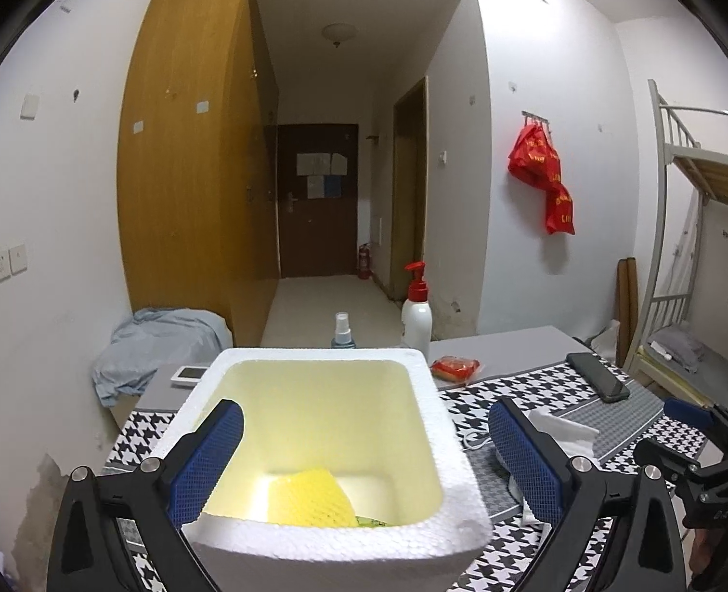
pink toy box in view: NO
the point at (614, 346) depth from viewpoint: 62.8 in
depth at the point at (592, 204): 56.3 in
